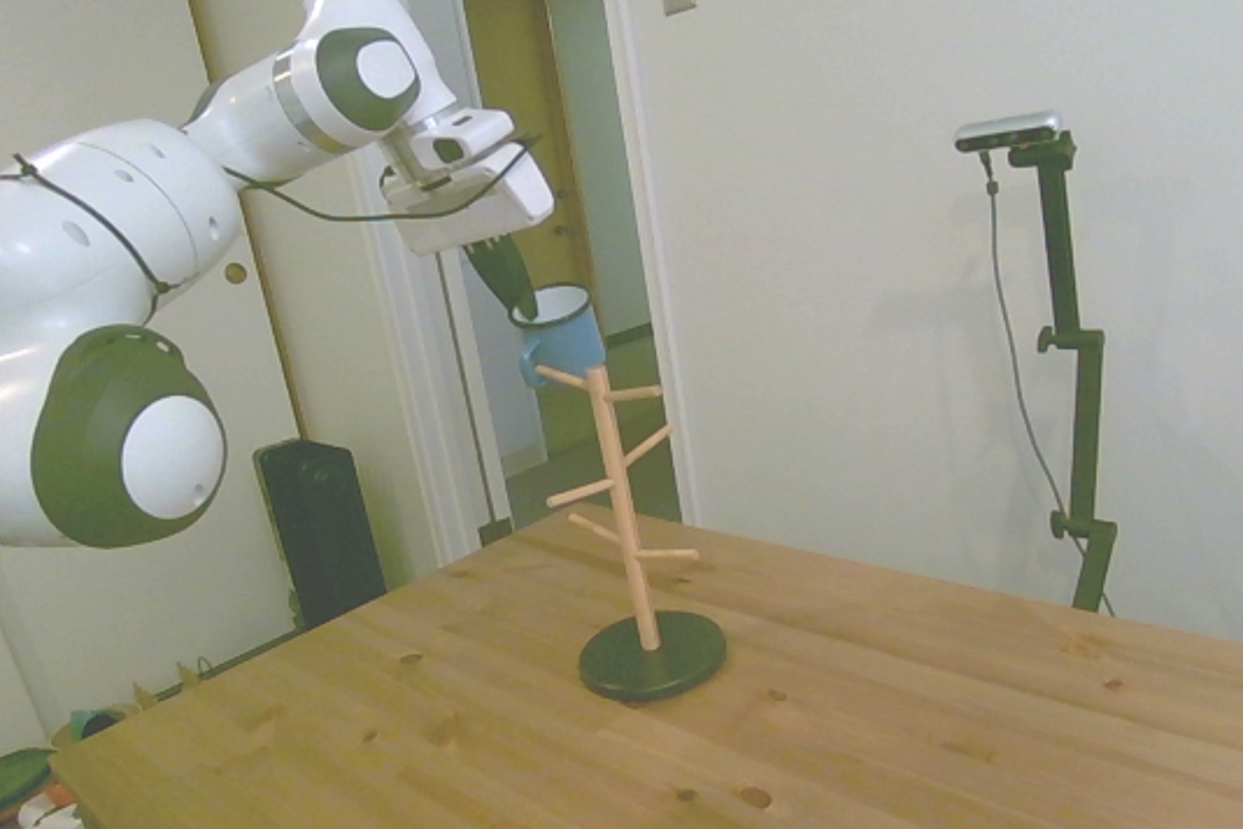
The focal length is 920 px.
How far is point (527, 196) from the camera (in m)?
0.853
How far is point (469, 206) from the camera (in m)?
0.892
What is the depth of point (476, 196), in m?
0.880
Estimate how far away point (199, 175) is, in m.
0.589
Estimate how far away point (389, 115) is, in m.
0.777
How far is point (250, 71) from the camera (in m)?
0.772
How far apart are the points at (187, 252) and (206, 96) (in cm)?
28.1
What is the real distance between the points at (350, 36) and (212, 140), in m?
0.143
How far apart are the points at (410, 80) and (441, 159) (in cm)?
7.6
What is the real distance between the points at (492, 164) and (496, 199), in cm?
4.1
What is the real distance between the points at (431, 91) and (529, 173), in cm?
11.4
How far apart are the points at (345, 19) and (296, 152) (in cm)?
11.9
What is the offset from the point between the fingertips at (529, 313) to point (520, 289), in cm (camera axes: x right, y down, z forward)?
-0.4, -2.2, -2.6
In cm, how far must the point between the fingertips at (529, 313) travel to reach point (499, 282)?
4.6
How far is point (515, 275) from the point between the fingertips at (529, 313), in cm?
4.9
